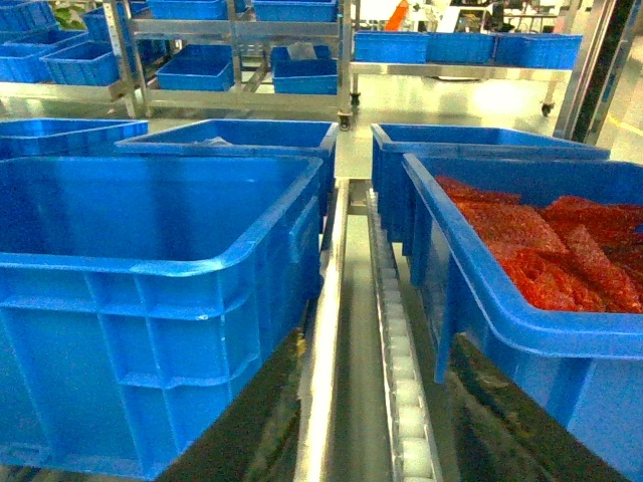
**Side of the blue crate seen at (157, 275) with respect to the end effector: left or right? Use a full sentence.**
To center on the blue crate seen at (157, 275), the arm must translate left.

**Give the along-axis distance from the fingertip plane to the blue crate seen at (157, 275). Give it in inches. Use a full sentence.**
In the pointing direction, the distance still to close between the jaws and the blue crate seen at (157, 275) is 3.4 inches.

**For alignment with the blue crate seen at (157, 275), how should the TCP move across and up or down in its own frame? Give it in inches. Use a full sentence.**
The in-plane displacement from the gripper axis to the blue crate seen at (157, 275) amounts to 3.7 inches to the left and 1.5 inches down.

